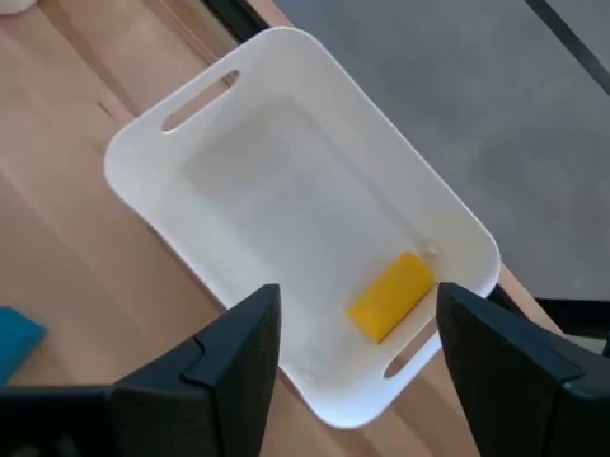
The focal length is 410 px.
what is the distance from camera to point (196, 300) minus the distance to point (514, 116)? approx. -103.8cm
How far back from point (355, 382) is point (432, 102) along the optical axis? approx. 99.8cm
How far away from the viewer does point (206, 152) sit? approx. 29.7cm
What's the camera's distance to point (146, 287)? approx. 27.7cm
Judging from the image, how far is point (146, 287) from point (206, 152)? approx. 10.1cm
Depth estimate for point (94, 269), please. approx. 27.4cm
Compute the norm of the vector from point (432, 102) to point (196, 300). approx. 119.4cm
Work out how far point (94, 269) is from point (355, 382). approx. 18.9cm
